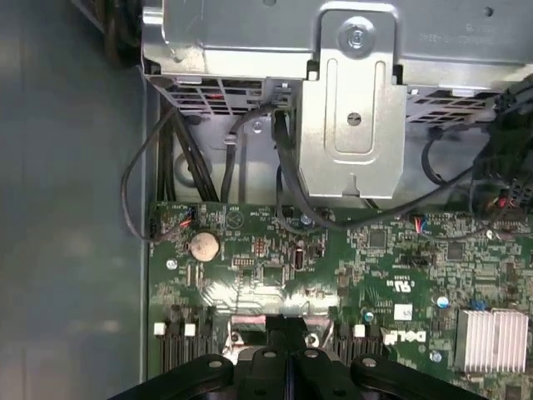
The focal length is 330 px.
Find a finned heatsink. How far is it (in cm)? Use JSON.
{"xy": [491, 337], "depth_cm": 23.6}
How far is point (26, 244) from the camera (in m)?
0.113
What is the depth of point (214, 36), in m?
0.149
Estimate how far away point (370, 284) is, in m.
0.242
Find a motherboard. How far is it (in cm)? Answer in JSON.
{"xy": [441, 307], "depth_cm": 24.2}
